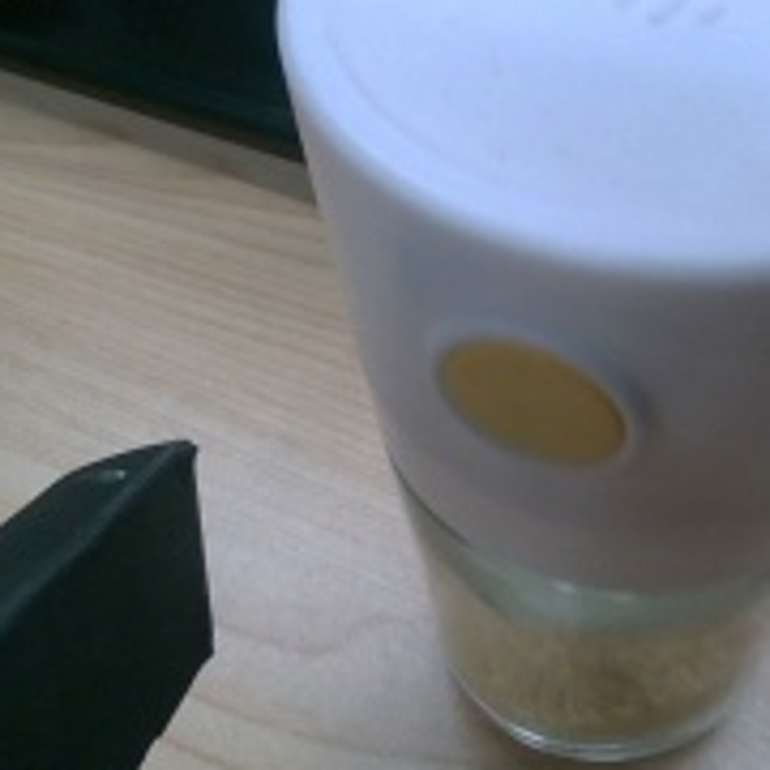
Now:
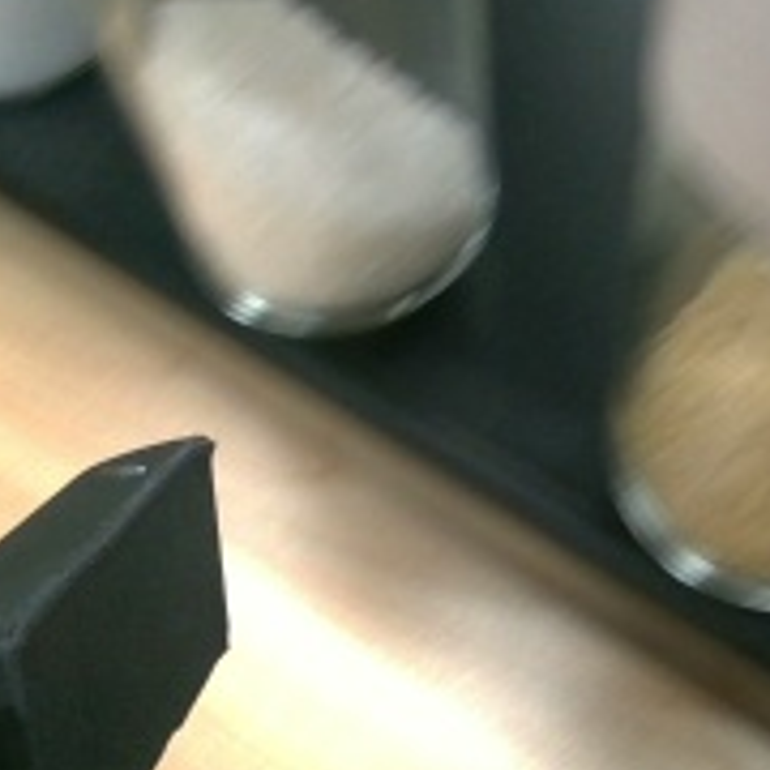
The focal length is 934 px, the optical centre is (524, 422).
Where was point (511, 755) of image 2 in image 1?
[85, 211]
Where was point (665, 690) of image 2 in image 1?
[187, 170]
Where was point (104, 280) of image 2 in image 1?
out of view
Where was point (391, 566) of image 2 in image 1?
[16, 137]
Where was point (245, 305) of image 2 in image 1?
out of view
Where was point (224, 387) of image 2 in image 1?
out of view
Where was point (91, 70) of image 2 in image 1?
out of view
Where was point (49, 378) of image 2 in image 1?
out of view
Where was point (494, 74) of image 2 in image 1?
out of view
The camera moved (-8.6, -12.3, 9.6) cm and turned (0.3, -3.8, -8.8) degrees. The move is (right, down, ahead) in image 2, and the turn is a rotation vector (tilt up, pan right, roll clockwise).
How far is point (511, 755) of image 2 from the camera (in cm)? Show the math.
Match in image 1: (85, 211)
Lens distortion: small
With the camera's turn undone = (85, 211) rotated by (-0.3, 3.8, 8.8) degrees = (194, 164)
Parallax in y = 164 - 755 = -591 px
Pixels from centre = 164 - 422 = -258 px
Depth = (focal length * move down - pixels from centre * move ahead) / parallax = (934 * (-12.3) - (-258) * 9.6) / (-591) = (-11488.2 - (-2476.8)) / (-591) = -9011.4 / (-591) = 15.2 cm
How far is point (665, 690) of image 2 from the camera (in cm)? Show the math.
Match in image 1: (187, 170)
Lens distortion: small
With the camera's turn undone = (187, 170) rotated by (-0.3, 3.8, 8.8) degrees = (297, 137)
Parallax in y = 137 - 690 = -553 px
Pixels from centre = 137 - 422 = -285 px
Depth = (focal length * move down - pixels from centre * move ahead) / parallax = (934 * (-12.3) - (-285) * 9.6) / (-553) = (-11488.2 - (-2736)) / (-553) = -8752.2 / (-553) = 15.8 cm
